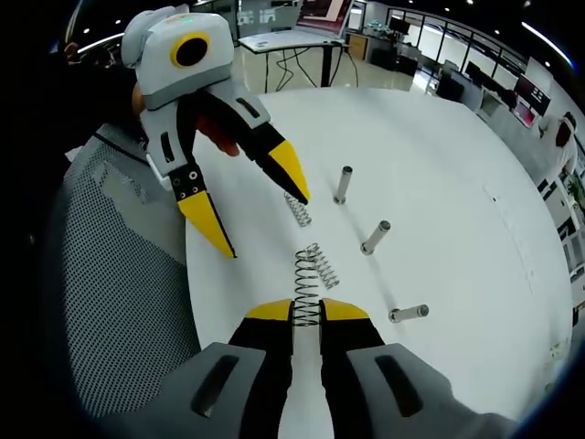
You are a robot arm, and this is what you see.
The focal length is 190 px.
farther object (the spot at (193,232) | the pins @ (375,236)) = The spot at (193,232)
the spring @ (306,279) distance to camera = 20.2 centimeters
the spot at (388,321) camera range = 17.4 centimeters
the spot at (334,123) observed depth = 36.6 centimeters
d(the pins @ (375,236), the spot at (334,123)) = 27.9 centimeters
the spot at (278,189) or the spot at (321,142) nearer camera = The spot at (278,189)
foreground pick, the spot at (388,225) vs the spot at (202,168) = The spot at (388,225)
